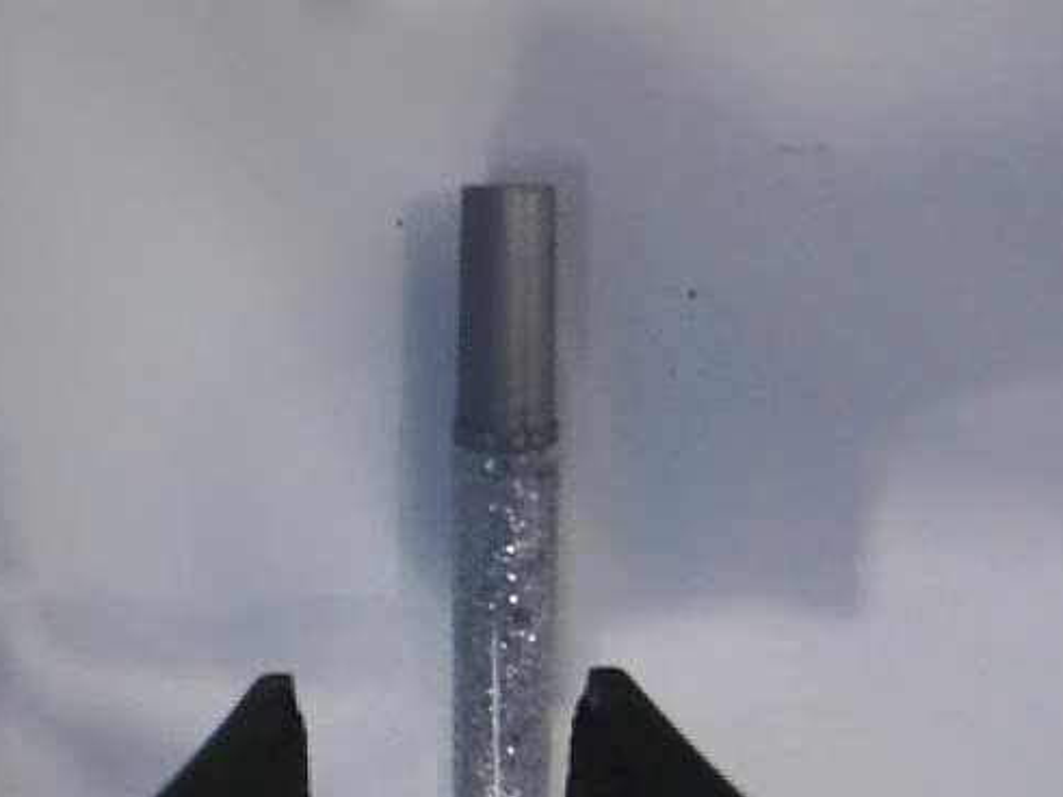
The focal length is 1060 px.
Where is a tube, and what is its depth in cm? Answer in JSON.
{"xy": [501, 652], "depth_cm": 14.1}
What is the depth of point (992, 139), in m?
0.126
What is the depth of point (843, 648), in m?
0.145
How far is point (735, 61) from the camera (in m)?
0.129
